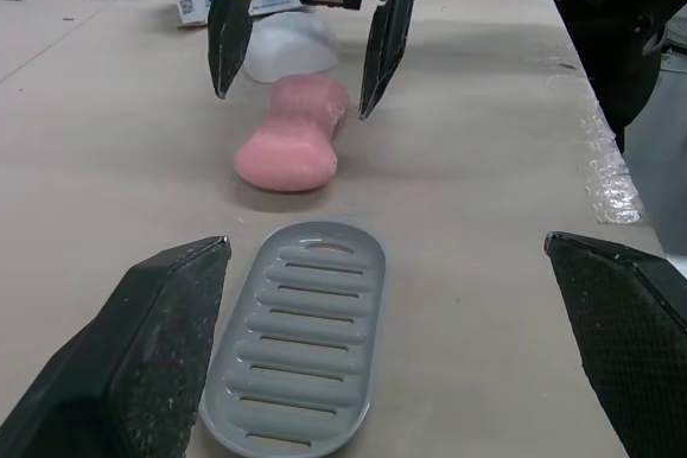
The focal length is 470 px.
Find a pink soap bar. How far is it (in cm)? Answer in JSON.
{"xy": [288, 154], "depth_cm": 21.2}
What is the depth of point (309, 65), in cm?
31.3
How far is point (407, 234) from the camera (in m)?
0.20
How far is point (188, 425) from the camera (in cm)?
7.6
